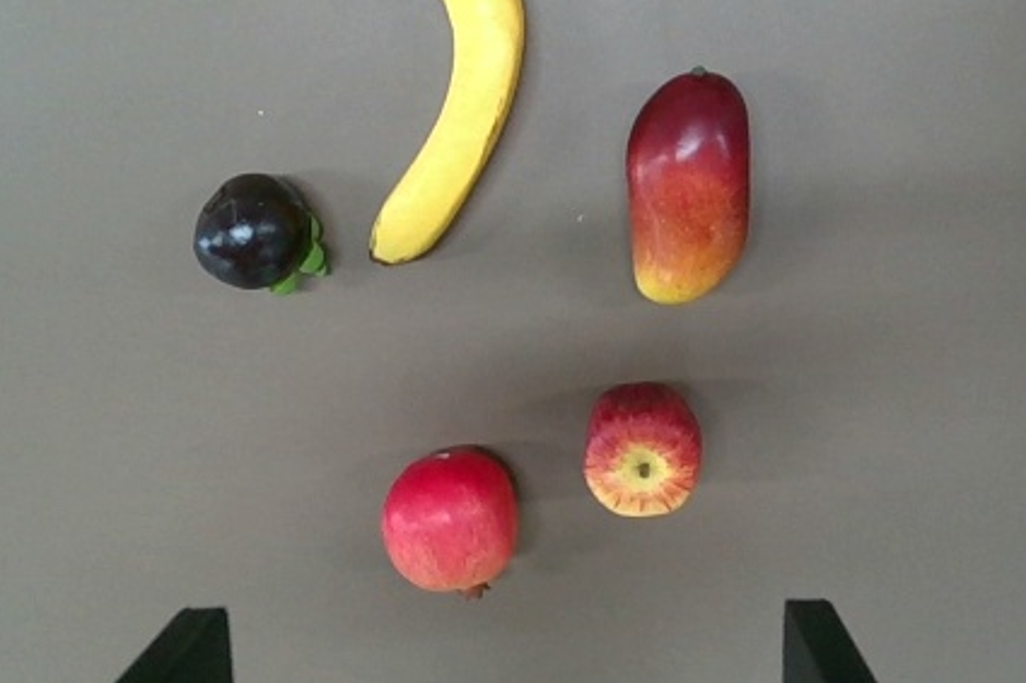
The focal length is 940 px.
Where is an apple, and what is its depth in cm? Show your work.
Pixel: (645, 450)
Opposite edges: (642, 384), (642, 517)
Apparent size = 517 − 384 = 133 px
Real size ≈ 7.1 cm
Depth = focal length × real size / apparent size = 940 × 7.1 / 133 = 50.2 cm
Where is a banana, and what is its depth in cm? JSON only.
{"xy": [455, 80], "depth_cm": 47.7}
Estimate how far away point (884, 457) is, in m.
0.547
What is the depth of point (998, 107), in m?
0.493
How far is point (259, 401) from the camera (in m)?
0.568
